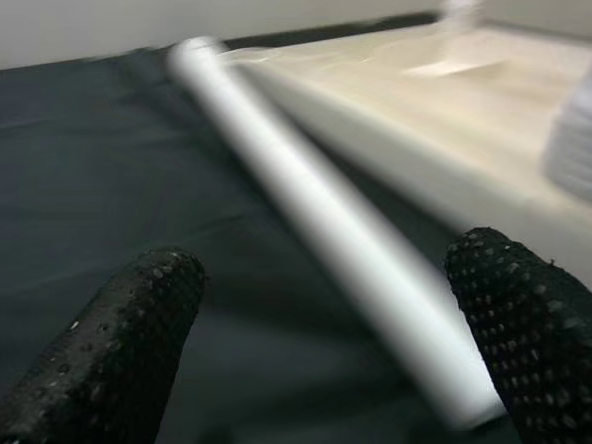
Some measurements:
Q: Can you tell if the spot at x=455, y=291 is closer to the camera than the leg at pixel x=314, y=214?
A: yep
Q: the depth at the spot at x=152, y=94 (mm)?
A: 434 mm
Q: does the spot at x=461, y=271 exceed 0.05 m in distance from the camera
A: yep
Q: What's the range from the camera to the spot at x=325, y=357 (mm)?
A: 182 mm
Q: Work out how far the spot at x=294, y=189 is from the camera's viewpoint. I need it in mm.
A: 236 mm
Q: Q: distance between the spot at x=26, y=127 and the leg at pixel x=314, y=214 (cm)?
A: 33.1 cm
